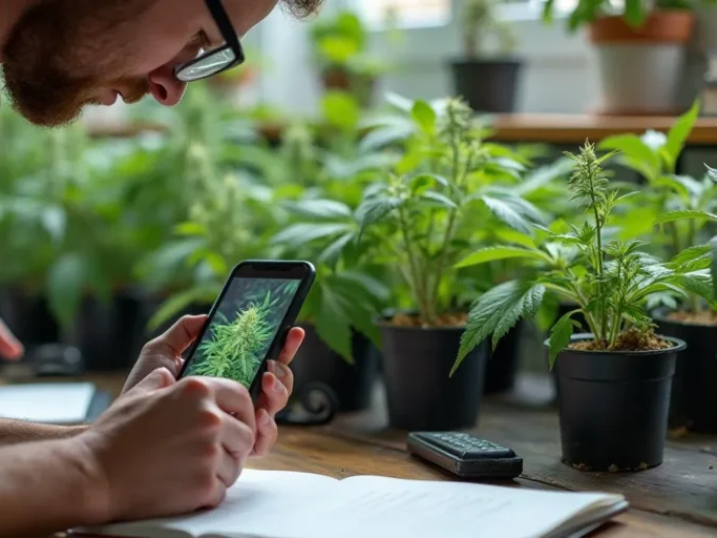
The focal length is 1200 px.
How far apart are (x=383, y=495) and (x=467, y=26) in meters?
1.22

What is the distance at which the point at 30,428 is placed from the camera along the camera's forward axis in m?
1.21

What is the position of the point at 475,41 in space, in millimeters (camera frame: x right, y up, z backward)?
(206, 402, -2142)

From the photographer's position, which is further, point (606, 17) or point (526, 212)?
point (606, 17)

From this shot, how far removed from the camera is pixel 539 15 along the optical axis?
2.31 meters

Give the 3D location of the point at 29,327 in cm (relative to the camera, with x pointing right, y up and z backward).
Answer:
(-63, -11, -227)

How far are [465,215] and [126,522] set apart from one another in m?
0.69

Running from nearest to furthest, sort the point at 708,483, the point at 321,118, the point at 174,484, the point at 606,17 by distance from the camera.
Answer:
the point at 174,484, the point at 708,483, the point at 606,17, the point at 321,118

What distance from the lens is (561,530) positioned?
1013 mm

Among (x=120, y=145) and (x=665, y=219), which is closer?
(x=665, y=219)

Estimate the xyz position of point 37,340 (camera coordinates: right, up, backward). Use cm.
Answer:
(-62, -14, -228)

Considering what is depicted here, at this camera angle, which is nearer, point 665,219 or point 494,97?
point 665,219

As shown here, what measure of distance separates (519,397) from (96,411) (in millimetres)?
590

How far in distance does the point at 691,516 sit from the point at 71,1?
0.75m

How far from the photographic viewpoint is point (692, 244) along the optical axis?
1565 millimetres

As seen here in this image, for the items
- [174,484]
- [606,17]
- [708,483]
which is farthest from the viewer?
[606,17]

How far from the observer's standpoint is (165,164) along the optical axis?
7.03ft

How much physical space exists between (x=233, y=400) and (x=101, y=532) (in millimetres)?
165

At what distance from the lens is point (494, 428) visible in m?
1.50

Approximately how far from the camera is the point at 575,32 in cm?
200

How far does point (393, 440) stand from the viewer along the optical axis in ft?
4.72

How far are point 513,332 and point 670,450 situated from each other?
424 millimetres

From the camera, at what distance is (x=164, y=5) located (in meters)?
1.13
